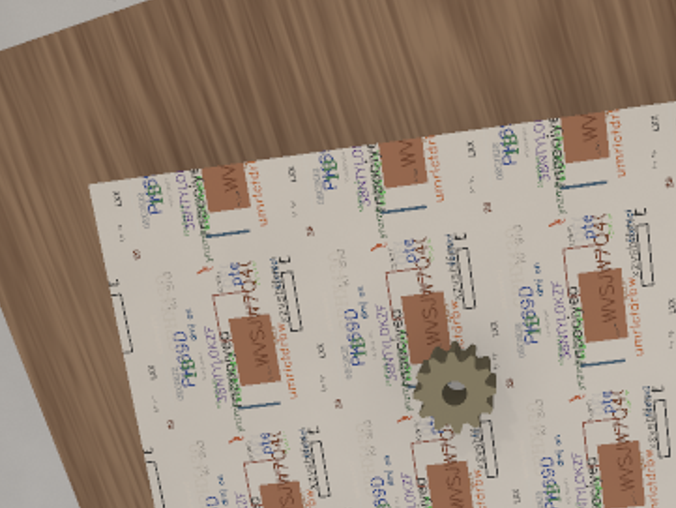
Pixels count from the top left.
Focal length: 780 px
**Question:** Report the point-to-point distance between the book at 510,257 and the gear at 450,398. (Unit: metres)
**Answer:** 0.051

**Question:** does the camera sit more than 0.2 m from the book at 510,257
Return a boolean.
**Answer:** True

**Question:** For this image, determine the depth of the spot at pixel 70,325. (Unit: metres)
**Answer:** 0.327

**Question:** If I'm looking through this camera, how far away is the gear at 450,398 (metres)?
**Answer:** 0.249

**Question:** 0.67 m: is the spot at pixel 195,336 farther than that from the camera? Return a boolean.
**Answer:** False

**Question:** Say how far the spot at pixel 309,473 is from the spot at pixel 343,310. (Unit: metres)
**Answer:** 0.060

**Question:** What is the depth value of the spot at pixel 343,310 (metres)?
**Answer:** 0.268

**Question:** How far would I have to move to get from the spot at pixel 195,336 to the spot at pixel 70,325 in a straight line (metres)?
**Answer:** 0.073

